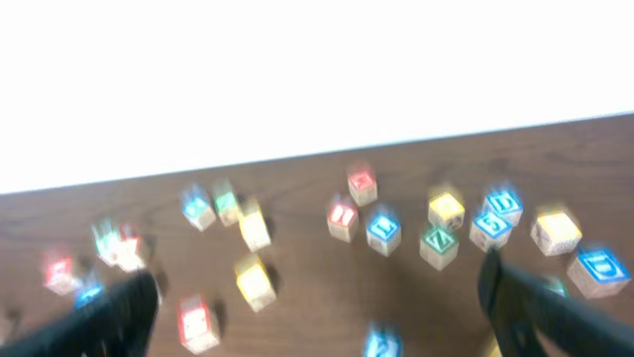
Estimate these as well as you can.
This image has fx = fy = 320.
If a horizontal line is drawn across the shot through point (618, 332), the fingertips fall above it.
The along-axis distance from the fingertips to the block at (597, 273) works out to 165 millimeters.
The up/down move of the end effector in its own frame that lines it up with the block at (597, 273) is 135 millimeters down.
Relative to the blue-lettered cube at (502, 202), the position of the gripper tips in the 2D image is lower.
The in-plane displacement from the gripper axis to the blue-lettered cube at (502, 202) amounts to 220 millimeters to the right and 112 millimeters down.
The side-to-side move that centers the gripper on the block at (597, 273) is 265 millimeters to the right.
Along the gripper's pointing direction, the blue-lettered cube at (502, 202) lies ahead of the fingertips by 259 millimeters.
